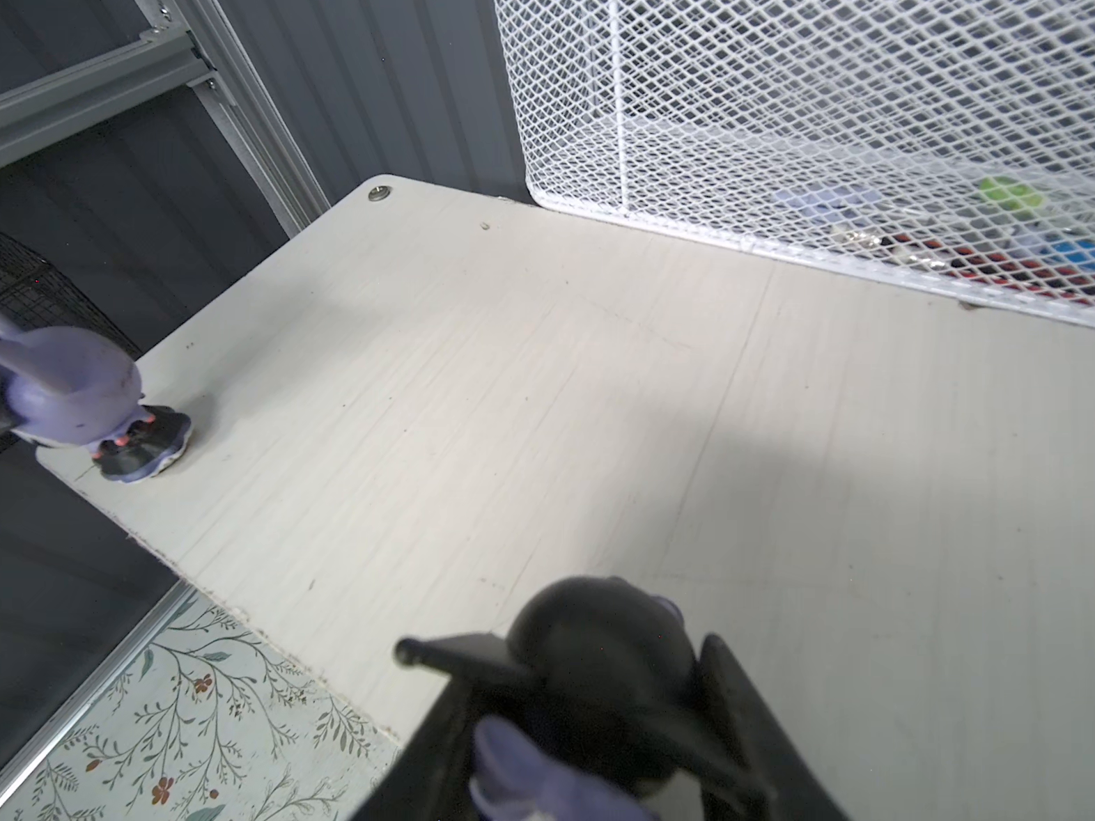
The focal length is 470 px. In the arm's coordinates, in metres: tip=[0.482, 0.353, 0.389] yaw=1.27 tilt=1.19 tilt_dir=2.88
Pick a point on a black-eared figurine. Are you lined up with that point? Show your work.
Black-eared figurine: at (594, 637)
Where the gripper would land, going straight down: (596, 660)
Error right in the image ≈ 0.002 m
Error up in the image ≈ -0.003 m
Image right, in the arm's axes = (cos(yaw), sin(yaw)) = (cos(1.27), sin(1.27)) = (0.296, 0.955)
Image up, in the arm's axes = (-sin(yaw), cos(yaw)) = (-0.955, 0.296)
Move = error right × image right + error up × image up = 0.002 × (0.296, 0.955) + (-0.003) × (-0.955, 0.296) = (0.003, 0.001) m
Goal = tip + move = (0.482, 0.353) + (0.003, 0.001) = (0.485, 0.354) m
Distance to move = √(0.003² + 0.001²) = 0.003 m
Lined up (within 0.02 m)? 0.003 < 0.02, so yes
